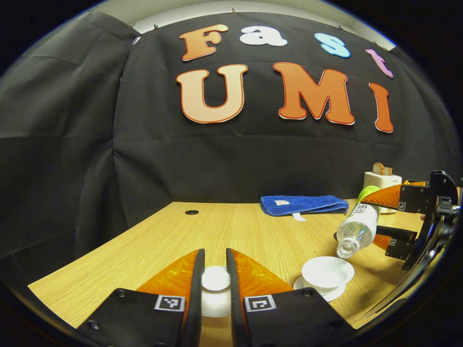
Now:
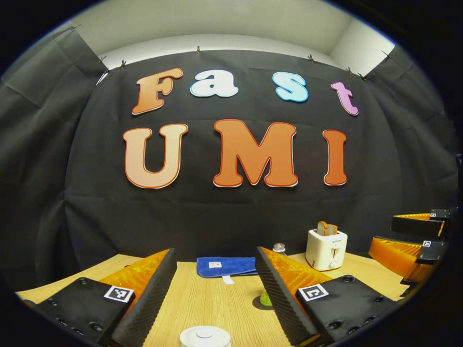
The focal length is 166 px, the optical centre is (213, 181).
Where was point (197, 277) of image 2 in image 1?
[266, 216]
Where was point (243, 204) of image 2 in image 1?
[308, 138]
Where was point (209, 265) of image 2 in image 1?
[275, 203]
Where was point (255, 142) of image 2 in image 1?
[314, 82]
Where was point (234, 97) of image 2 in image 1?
[285, 47]
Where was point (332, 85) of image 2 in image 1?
[367, 50]
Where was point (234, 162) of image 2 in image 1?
[297, 97]
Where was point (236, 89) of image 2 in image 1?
[285, 41]
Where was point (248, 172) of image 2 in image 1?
[310, 107]
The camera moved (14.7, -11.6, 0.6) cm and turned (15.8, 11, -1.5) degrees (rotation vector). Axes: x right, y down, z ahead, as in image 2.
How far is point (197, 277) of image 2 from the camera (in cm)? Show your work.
In image 1: (266, 216)
Lens distortion: too large to triangulate
Estimated depth ≈ 54.7 cm
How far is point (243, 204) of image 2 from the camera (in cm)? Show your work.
In image 1: (308, 138)
Lens distortion: too large to triangulate
Estimated depth ≈ 67.2 cm
